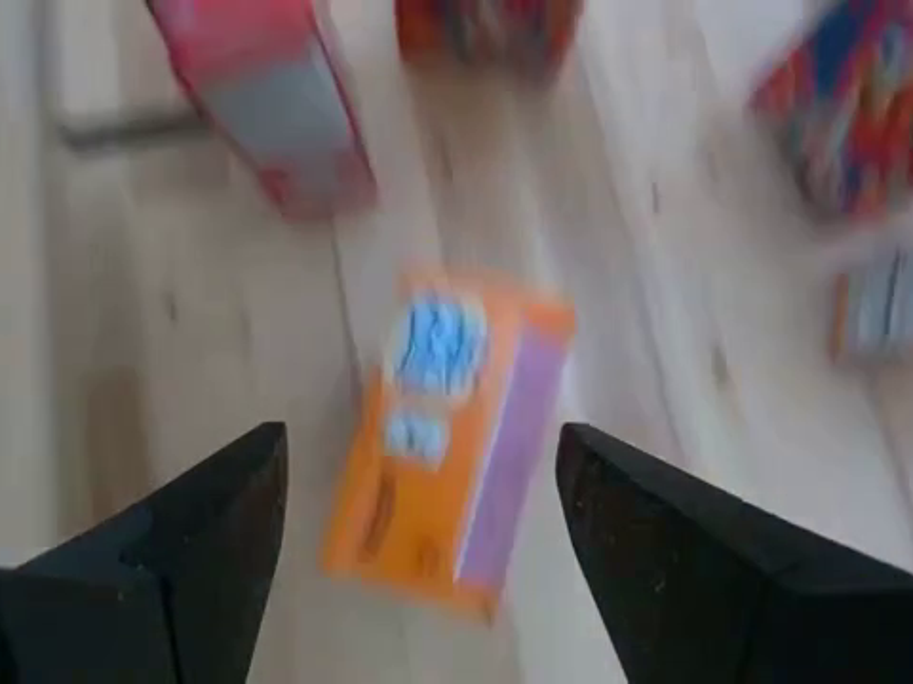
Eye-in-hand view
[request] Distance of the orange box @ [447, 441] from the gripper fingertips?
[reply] It's 1.2 centimetres.
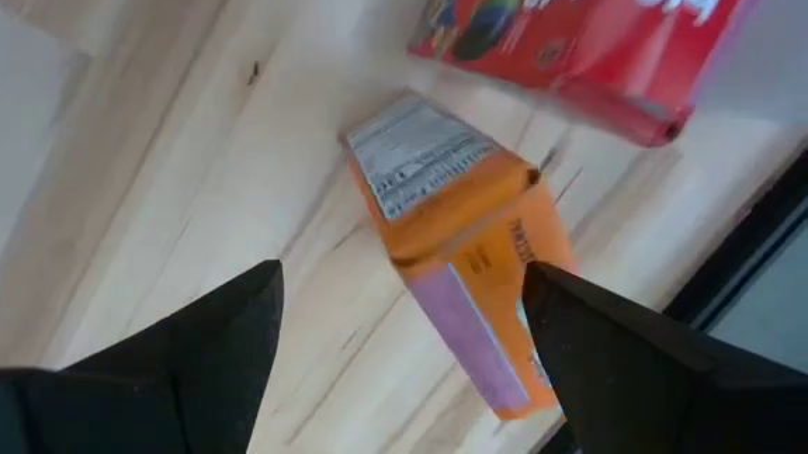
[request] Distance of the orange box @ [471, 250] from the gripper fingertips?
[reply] It's 1.7 centimetres.
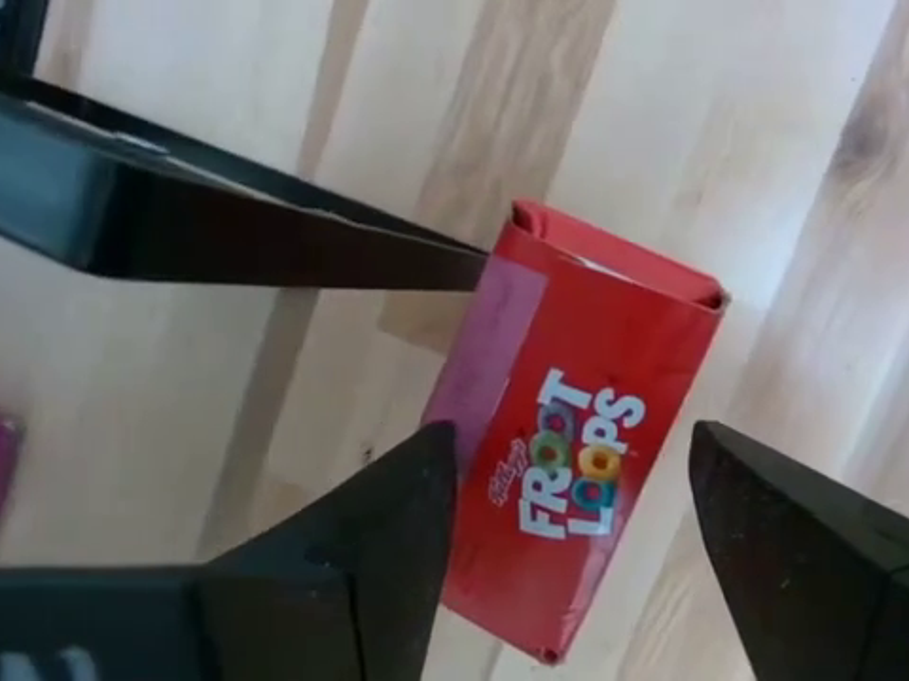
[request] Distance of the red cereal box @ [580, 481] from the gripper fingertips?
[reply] It's 0.7 centimetres.
